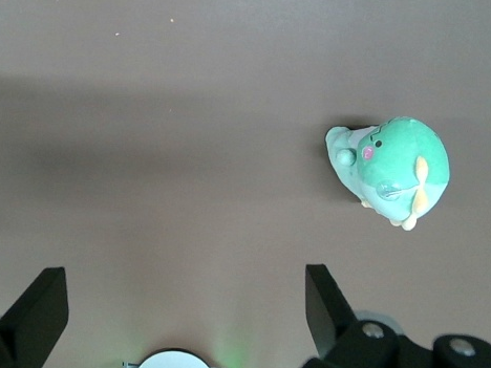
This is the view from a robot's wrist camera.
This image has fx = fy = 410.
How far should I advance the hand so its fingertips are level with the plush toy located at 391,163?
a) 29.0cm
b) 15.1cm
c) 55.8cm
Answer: a) 29.0cm
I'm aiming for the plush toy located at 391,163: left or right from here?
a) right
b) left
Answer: a) right
